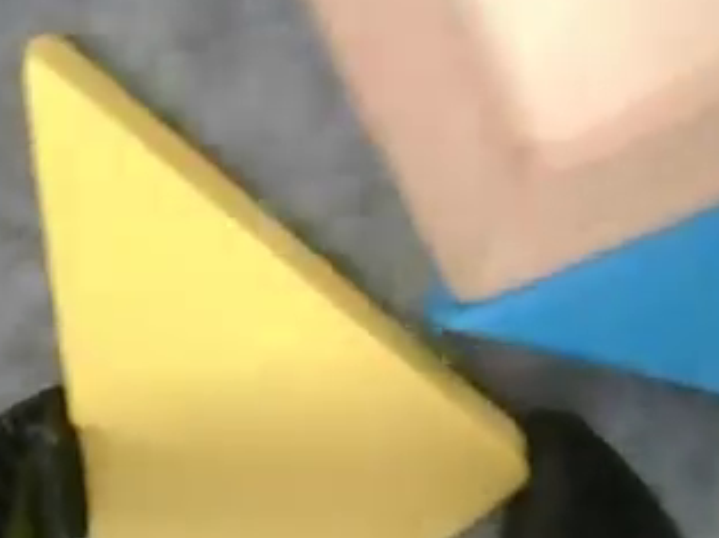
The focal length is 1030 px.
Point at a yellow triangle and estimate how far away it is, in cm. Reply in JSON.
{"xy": [285, 449], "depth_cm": 10.9}
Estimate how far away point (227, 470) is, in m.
0.112
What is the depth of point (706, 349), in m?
0.100
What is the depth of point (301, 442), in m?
0.109
